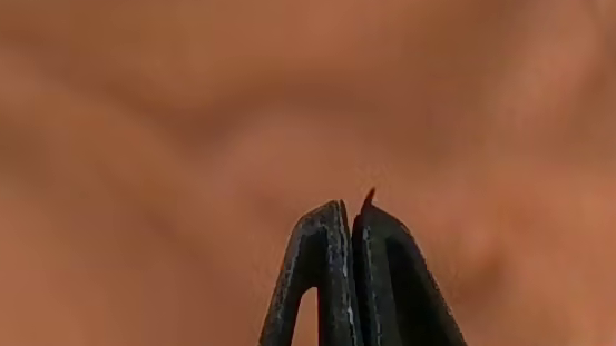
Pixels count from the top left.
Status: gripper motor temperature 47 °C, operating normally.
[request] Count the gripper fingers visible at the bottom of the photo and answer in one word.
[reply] Two
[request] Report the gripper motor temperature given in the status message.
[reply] 47 °C
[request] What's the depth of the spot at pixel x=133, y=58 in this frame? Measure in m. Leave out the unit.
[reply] 0.200
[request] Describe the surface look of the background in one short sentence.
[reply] It is blurry, with soft, uneven light and dark patches.
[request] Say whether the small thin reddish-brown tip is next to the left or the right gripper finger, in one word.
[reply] Right
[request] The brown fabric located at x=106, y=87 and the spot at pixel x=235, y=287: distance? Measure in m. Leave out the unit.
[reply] 0.072
